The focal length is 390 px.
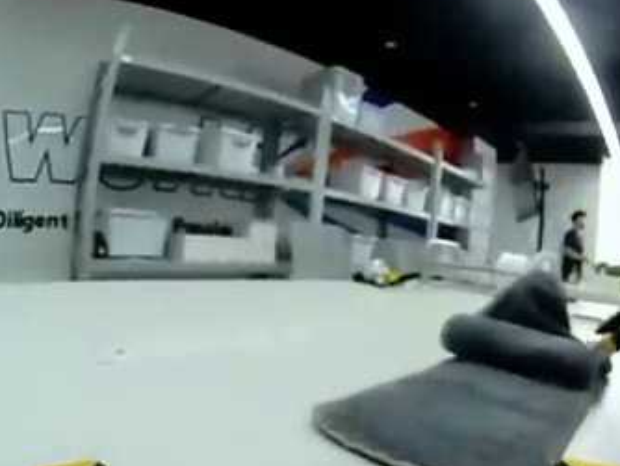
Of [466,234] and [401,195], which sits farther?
[466,234]

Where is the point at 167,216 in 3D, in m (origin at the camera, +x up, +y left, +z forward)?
(0.142, 1.015, 2.712)

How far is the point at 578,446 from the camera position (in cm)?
22.0

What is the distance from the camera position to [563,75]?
3179 millimetres

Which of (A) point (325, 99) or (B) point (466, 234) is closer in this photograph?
(A) point (325, 99)

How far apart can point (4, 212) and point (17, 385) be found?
2369mm

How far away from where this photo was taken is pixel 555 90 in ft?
11.55

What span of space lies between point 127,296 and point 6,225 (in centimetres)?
194.6

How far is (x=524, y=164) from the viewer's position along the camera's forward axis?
1975 millimetres

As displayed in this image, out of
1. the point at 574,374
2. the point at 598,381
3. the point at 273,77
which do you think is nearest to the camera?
the point at 574,374

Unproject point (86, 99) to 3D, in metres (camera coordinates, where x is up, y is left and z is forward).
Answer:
(0.957, 1.499, 2.261)

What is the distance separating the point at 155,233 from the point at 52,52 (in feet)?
4.95

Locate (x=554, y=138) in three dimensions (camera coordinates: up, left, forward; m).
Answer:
(1.515, -3.486, 4.852)

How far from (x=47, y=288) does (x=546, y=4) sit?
9.682 ft

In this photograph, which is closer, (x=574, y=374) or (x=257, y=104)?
(x=574, y=374)

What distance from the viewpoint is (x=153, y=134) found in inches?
86.86

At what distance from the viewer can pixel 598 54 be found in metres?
2.77

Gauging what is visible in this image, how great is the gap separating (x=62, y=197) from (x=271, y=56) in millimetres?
2118

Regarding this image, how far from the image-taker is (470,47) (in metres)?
3.09

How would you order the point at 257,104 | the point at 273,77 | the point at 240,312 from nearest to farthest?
the point at 240,312
the point at 257,104
the point at 273,77

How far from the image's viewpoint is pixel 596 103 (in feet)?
10.04

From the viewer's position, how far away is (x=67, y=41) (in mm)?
2115

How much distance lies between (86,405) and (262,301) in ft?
1.91
